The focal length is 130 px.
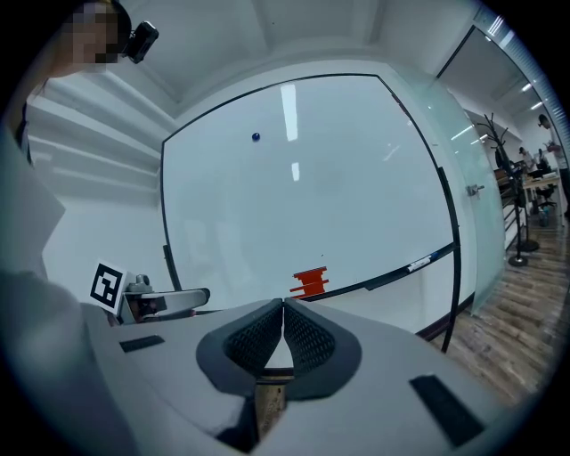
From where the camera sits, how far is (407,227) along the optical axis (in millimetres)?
366

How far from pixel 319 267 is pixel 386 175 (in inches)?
15.20

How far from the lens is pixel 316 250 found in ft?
1.332

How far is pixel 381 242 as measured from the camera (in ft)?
1.241

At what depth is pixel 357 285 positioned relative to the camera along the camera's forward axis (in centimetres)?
38.4

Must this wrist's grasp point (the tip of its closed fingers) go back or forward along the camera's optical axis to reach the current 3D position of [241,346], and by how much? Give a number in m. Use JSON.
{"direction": "back", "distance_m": 0.043}

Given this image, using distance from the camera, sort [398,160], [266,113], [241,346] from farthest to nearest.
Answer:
[266,113] > [398,160] > [241,346]

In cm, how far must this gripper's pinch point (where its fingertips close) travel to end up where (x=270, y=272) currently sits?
33.1

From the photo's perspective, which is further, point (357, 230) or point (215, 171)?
point (215, 171)

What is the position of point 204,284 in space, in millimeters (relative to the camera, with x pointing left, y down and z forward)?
(315, 209, 459)

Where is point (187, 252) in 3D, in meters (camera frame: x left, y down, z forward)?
(0.393, 0.087, 0.470)

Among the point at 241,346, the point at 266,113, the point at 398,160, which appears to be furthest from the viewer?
the point at 266,113

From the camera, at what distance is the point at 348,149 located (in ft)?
1.294

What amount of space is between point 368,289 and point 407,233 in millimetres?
232

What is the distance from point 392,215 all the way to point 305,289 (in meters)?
0.371

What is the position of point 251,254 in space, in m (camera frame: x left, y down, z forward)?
(0.111, 0.078, 0.433)

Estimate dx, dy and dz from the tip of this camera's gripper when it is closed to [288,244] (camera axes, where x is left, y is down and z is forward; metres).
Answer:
(-0.015, -0.010, 0.311)

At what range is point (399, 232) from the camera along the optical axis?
1.213ft

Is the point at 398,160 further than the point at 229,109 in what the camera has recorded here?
No

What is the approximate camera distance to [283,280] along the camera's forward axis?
41.8 cm

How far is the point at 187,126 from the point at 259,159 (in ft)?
1.608

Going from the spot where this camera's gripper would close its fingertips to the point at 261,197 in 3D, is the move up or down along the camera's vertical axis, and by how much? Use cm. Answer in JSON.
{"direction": "up", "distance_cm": 16.2}

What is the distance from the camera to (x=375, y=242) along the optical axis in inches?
15.02

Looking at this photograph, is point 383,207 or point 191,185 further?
point 191,185

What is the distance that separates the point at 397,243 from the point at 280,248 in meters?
0.388

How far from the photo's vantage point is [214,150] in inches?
18.05

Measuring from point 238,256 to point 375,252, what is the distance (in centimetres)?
45.0
